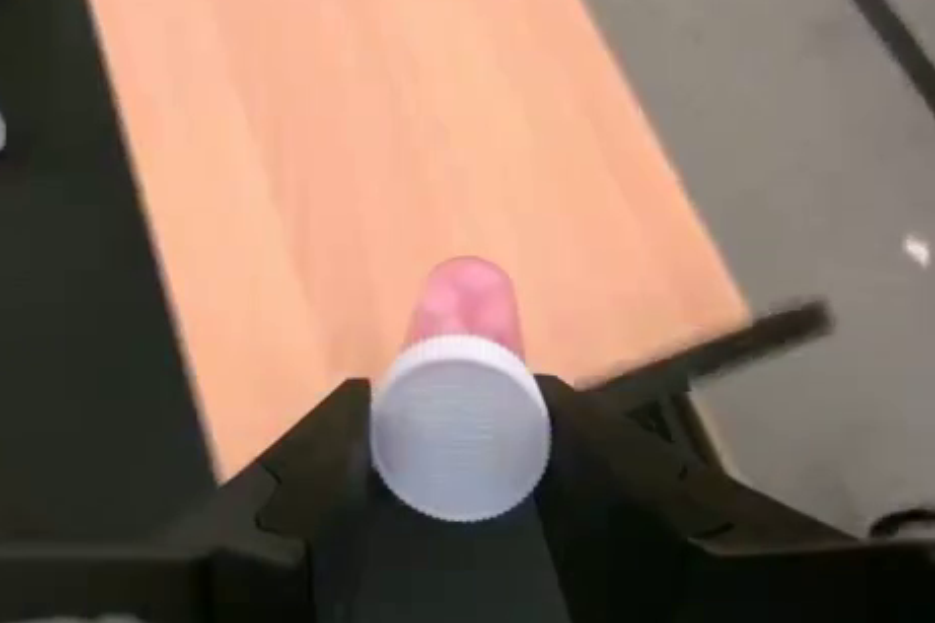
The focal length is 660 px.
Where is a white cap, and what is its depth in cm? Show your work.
Location: (457, 408)
Edges: (459, 335), (459, 520)
Span in pixels = 520 - 335 = 185 px
Actual span ≈ 2.8 cm
Distance from the camera = focal length · actual span / span in pixels = 660 · 2.8 / 185 = 10.0 cm
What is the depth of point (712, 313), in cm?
23.6
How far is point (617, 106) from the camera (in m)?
0.261
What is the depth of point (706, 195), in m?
1.308
